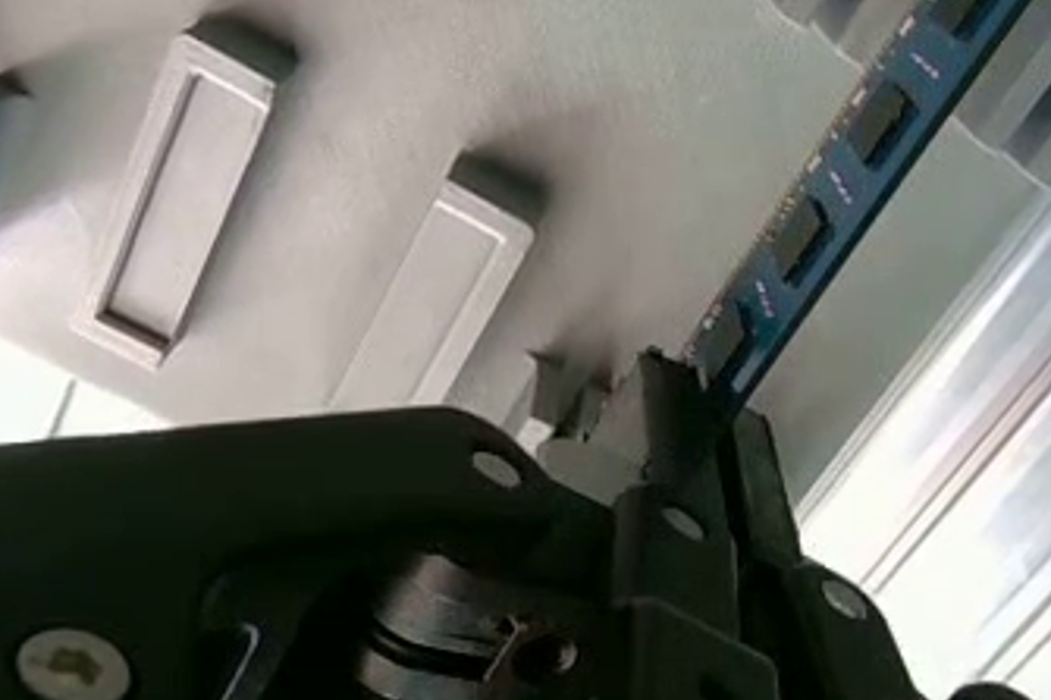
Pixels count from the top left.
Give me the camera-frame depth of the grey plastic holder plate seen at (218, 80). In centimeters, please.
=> 19.8
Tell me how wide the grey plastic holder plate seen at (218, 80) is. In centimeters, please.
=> 1.7
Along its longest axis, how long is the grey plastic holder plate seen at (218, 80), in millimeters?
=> 62
